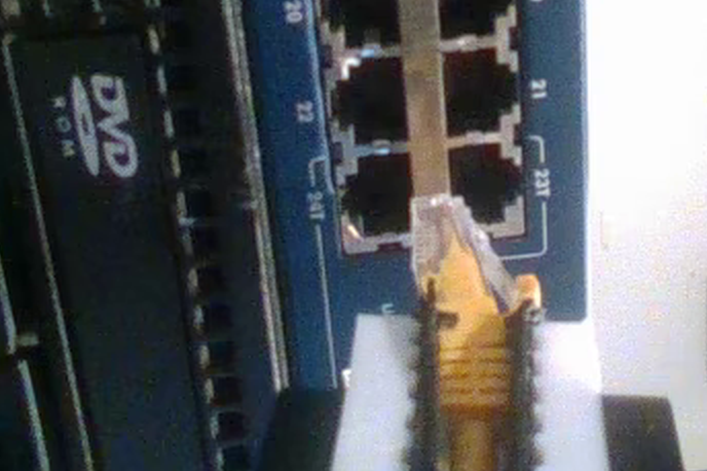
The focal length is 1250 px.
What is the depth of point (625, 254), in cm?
308.9
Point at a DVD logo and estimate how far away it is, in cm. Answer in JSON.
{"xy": [99, 110], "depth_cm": 14.8}
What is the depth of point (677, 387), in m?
3.16
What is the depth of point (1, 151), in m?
0.15
